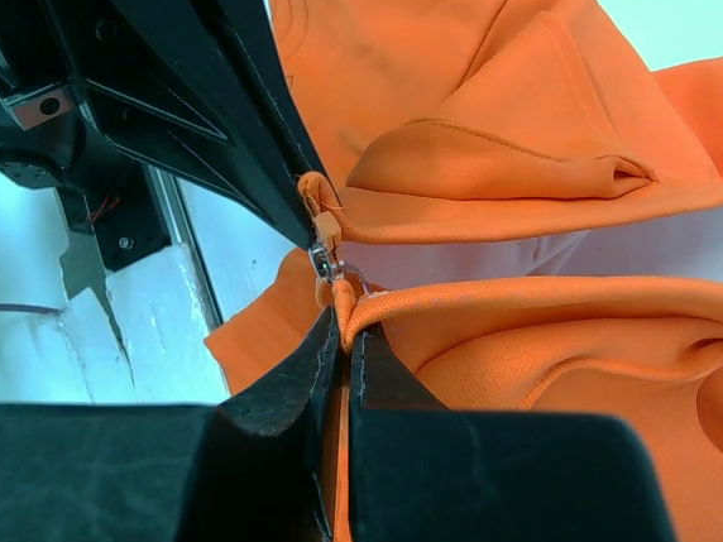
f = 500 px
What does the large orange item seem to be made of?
It seems to be made of soft woven fabric.
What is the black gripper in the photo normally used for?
It is normally used for grasping and holding objects.
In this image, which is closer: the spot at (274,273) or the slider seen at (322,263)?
The slider seen at (322,263), by the look of it.
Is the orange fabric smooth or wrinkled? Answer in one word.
Wrinkled
